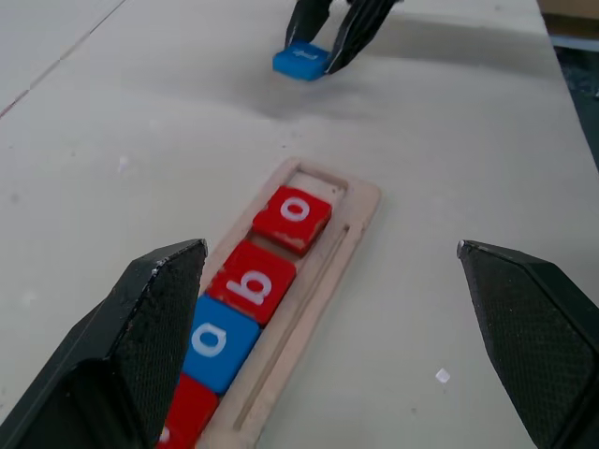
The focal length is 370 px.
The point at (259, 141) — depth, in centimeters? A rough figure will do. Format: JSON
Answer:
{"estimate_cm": 23}
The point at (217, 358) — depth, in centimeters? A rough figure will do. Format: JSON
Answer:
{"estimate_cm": 14}
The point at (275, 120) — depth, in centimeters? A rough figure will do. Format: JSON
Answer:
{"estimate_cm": 24}
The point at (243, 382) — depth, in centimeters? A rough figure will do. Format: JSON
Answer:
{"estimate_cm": 14}
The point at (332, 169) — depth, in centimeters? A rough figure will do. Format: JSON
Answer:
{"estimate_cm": 22}
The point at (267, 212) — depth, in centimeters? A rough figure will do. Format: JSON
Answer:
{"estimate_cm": 19}
